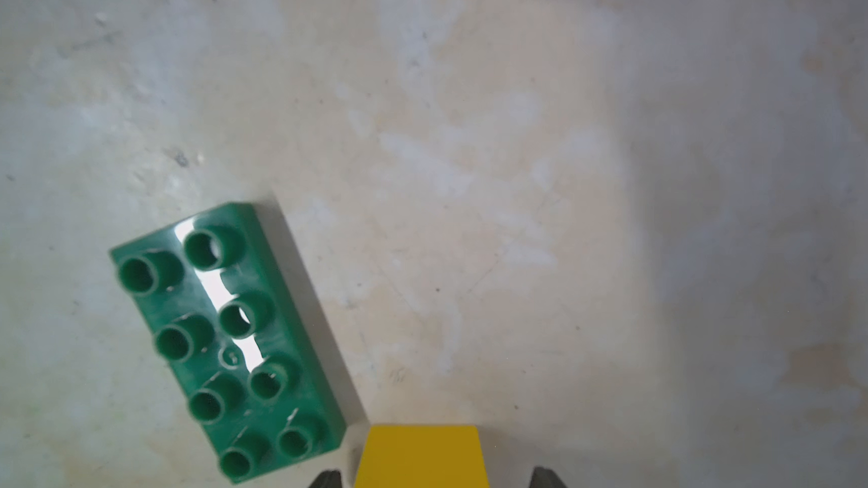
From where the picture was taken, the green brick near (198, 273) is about 8cm away.
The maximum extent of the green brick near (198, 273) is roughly 6cm.
